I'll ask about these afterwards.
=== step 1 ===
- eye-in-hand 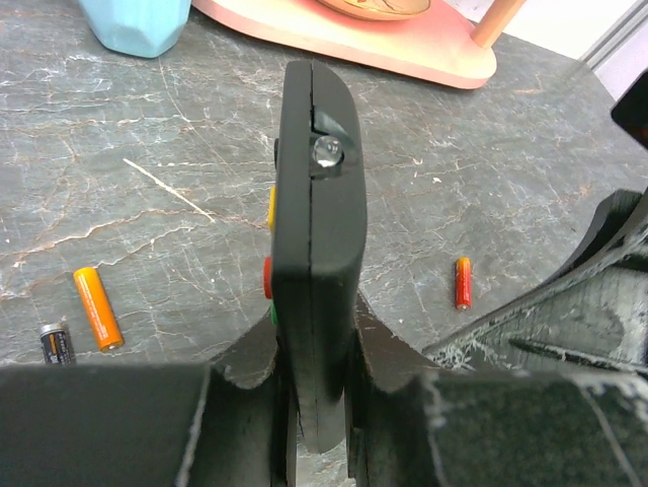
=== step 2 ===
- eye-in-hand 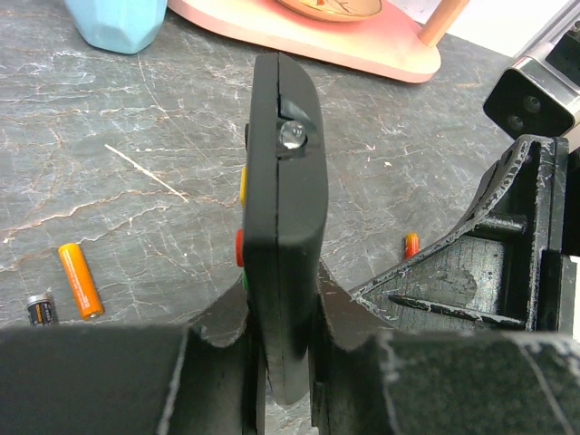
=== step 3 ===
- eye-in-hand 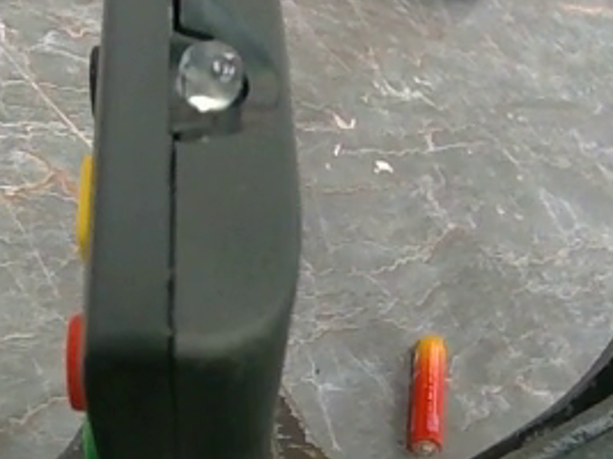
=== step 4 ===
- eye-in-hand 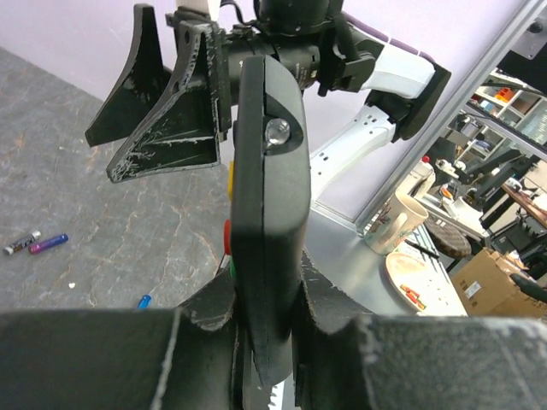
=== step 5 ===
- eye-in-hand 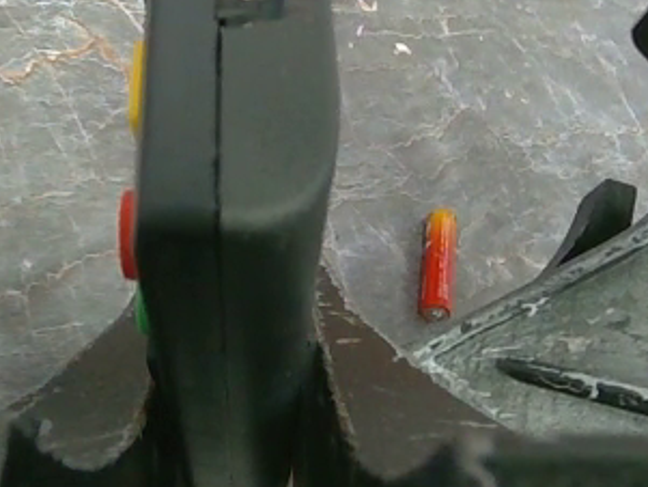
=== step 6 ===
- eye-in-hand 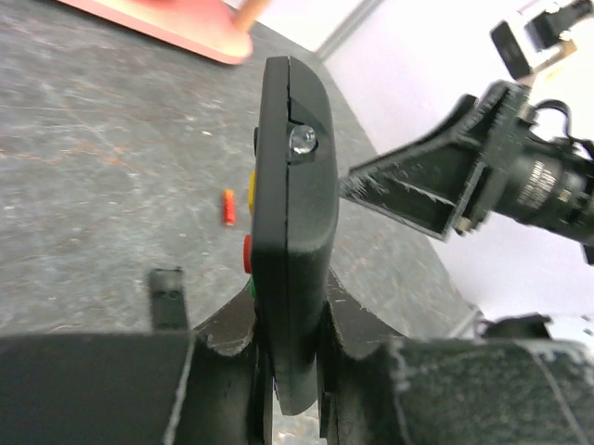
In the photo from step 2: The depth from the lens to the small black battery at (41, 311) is 6.8 in.
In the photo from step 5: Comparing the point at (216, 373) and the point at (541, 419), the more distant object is the point at (541, 419).
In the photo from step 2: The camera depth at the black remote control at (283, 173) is 2.6 in.
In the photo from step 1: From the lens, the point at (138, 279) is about 8.4 in away.
